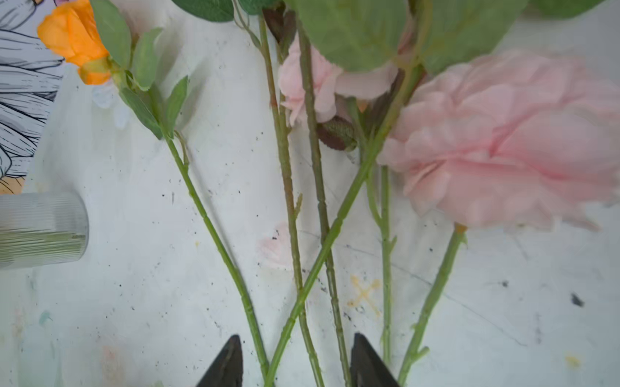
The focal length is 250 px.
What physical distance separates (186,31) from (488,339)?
304mm

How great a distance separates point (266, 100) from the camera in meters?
0.187

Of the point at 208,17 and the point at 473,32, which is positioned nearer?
the point at 473,32

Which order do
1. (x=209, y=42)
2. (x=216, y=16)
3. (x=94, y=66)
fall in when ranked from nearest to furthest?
(x=216, y=16)
(x=209, y=42)
(x=94, y=66)

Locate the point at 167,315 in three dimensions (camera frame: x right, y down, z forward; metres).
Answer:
(-0.143, 0.114, 0.235)

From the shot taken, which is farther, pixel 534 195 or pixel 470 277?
pixel 470 277

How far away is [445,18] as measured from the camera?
10.0 cm

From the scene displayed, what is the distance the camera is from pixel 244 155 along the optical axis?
19.5cm

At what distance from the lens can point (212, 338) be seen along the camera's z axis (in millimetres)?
210

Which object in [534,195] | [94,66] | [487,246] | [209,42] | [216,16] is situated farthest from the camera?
[94,66]

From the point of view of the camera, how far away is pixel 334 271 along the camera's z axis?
16.4 centimetres

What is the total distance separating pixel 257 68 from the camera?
0.623ft

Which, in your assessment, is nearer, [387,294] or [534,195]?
[534,195]

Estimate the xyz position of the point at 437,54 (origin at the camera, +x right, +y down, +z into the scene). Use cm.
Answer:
(5.0, -5.0, 10.2)

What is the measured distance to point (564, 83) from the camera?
79mm

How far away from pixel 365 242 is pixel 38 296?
528mm

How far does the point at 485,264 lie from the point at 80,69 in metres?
0.358

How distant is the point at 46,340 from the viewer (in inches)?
13.91

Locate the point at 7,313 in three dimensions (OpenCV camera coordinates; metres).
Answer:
(-0.571, 0.211, 0.424)

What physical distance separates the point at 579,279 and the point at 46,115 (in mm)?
605

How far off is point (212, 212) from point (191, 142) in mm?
64

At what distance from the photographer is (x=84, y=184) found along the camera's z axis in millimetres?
301

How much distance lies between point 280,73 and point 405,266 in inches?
4.89
